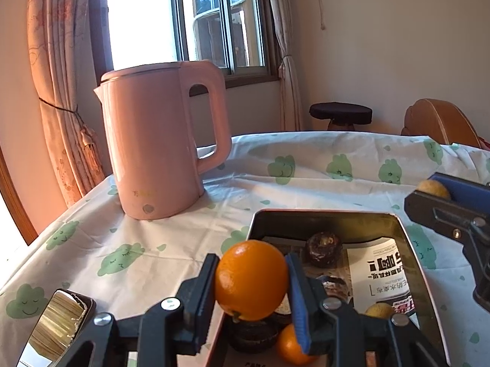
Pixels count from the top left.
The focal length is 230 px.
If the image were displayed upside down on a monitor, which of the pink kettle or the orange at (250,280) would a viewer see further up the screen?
the orange

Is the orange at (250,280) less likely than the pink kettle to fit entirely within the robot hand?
no

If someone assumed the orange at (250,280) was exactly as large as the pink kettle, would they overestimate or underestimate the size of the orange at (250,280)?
overestimate

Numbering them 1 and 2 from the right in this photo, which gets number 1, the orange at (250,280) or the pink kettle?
the orange

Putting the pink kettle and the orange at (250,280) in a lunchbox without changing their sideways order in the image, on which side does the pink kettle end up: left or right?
left

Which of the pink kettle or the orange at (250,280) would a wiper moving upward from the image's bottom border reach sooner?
the orange

